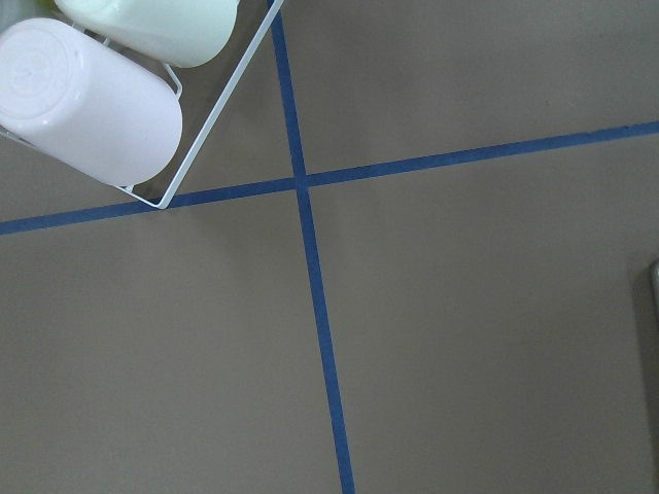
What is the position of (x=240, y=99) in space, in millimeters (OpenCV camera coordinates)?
(-72, -121, 384)

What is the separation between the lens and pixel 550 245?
14.93 inches

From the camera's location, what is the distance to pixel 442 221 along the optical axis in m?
0.380

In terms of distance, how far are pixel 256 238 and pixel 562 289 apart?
0.245m

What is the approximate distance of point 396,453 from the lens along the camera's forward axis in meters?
0.374

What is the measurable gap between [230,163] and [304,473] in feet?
0.825

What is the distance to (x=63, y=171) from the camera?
0.383 meters

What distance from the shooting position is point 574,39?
1.263 feet

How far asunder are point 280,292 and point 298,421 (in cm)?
10.1

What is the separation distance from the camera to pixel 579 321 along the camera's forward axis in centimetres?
37.7

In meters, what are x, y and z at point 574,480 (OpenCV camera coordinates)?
(0.191, 0.180, 0.373)

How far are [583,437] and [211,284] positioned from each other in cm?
31.6

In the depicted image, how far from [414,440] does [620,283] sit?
20.5cm

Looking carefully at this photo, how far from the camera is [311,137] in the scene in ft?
1.257

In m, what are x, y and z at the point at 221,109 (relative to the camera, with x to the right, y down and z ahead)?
(-0.087, -0.112, 0.384)

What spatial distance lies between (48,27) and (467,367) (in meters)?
0.346

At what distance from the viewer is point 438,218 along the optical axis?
380 mm

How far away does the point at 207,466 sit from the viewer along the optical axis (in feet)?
1.226
